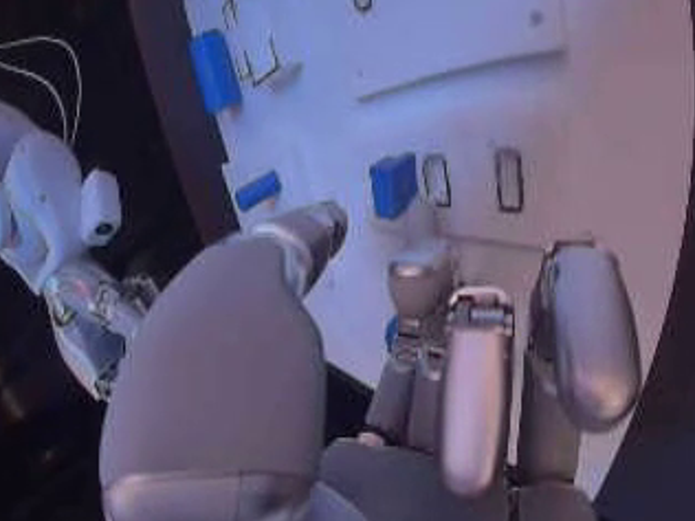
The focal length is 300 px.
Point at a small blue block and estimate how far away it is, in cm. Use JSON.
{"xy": [212, 60], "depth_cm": 20.2}
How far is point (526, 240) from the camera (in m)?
0.12
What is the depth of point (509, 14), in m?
0.09
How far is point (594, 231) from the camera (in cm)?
10.0
